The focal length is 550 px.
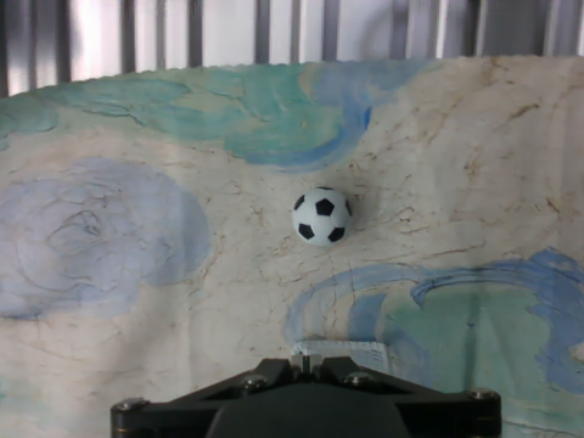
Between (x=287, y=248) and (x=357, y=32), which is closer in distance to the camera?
(x=357, y=32)

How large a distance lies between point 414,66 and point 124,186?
186mm

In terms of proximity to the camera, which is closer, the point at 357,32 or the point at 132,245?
the point at 357,32

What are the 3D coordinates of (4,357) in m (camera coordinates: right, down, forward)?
(-0.187, 0.090, 0.368)

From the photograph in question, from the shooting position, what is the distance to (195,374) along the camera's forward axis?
0.359 meters

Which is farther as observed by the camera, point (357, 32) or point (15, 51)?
point (15, 51)

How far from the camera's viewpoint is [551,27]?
0.991ft

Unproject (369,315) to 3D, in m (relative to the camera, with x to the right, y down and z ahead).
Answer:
(0.048, 0.060, 0.341)

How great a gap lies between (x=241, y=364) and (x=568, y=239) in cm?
21.5

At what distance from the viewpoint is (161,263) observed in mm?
346

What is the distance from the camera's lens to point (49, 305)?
0.358m

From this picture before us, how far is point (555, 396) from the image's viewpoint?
0.340 meters

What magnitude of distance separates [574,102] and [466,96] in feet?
0.199

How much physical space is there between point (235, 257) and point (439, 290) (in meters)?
0.127

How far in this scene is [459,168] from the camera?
1.044ft

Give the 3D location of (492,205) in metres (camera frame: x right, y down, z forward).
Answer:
(0.118, -0.008, 0.321)

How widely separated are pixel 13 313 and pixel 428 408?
321 mm

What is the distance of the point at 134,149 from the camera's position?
0.334m

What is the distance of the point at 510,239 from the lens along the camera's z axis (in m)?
0.324

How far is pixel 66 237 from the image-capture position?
348mm

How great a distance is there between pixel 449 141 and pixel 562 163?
0.217 ft
